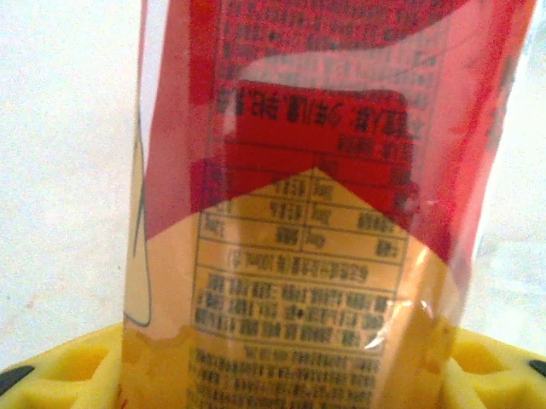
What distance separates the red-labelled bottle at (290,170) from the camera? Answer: 5.1 cm.
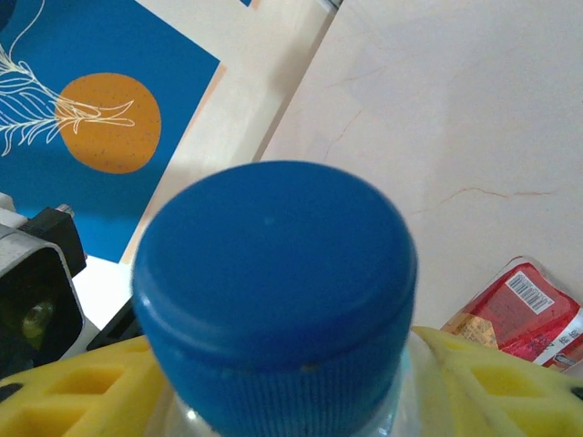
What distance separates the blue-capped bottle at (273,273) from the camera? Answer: 5.7 cm.
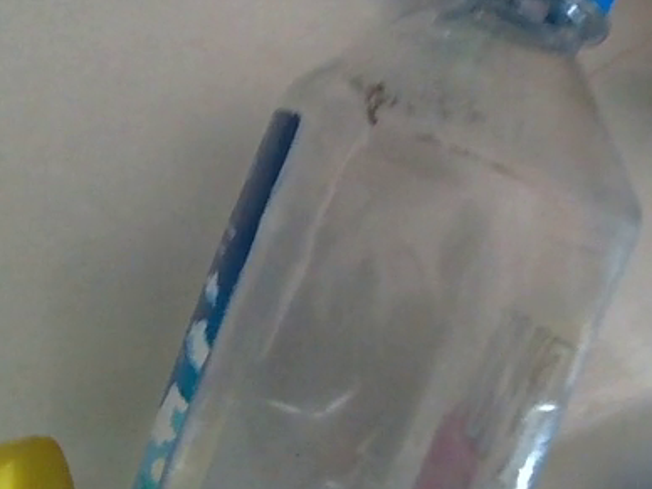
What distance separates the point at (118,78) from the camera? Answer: 12.5 cm.
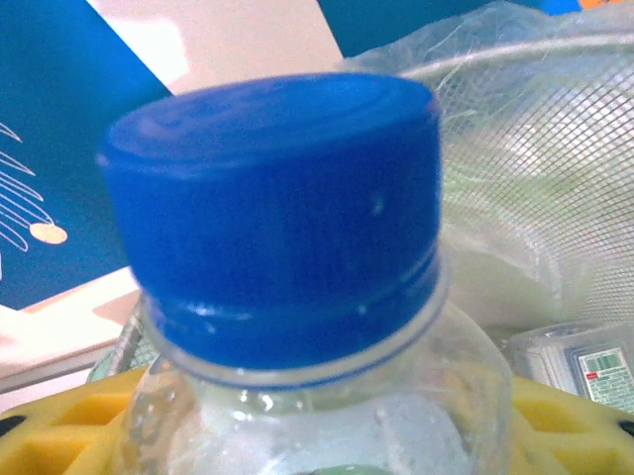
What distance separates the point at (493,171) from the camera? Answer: 19.3 cm.
